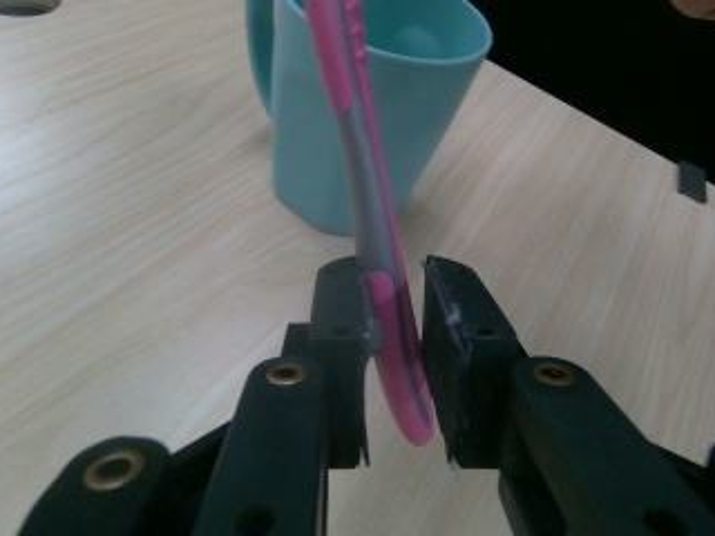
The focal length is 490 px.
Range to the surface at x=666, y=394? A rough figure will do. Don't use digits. Twenty-four centimetres.
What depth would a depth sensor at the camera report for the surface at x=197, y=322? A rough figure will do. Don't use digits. Twenty centimetres.
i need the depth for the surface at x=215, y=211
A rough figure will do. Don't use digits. Twenty-four centimetres.
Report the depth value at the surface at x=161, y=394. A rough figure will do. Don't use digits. Eighteen centimetres.
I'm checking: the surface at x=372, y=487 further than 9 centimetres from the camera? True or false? True.
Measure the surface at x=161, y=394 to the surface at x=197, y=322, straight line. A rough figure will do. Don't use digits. Three centimetres.
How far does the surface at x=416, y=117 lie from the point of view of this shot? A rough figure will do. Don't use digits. Nineteen centimetres.
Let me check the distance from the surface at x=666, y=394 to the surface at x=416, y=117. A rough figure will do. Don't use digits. Eighteen centimetres.
